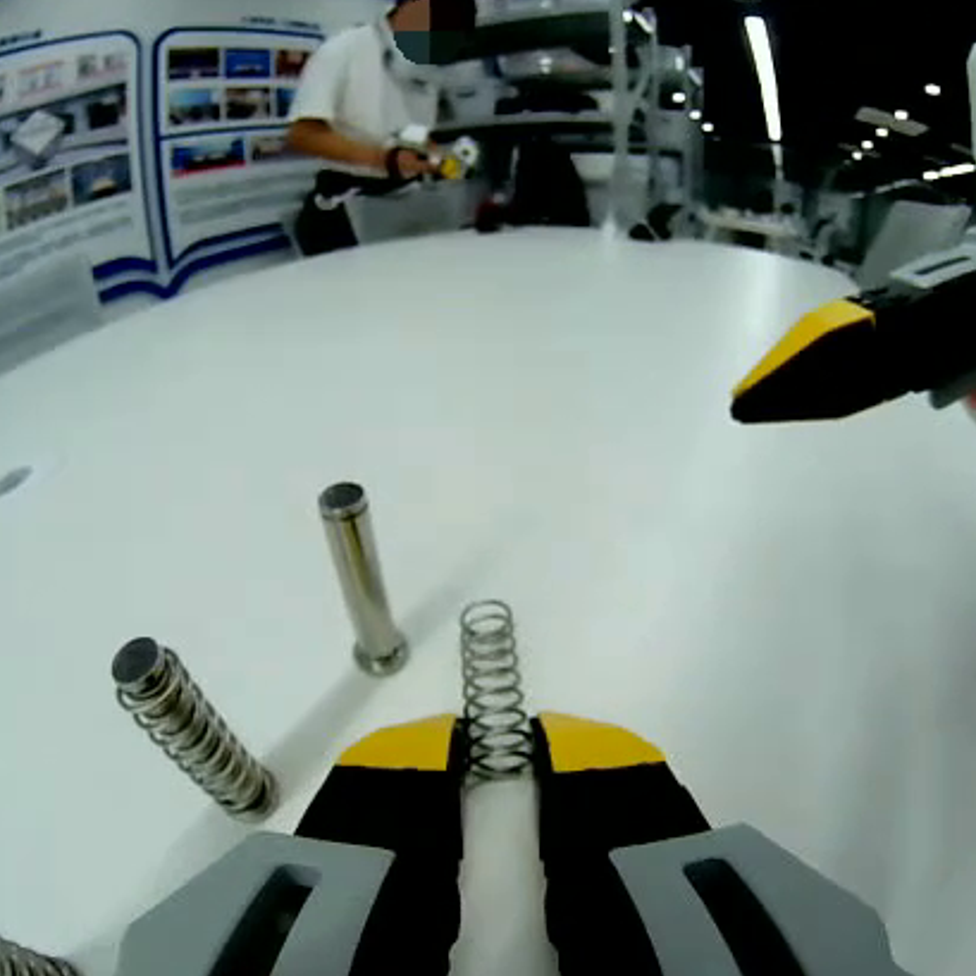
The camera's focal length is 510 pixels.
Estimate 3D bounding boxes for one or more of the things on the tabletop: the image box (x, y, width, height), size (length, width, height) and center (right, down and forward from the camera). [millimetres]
metal pin with spring: [317, 482, 91, 193], [13, 10, 58], [-31, 27, 127] mm

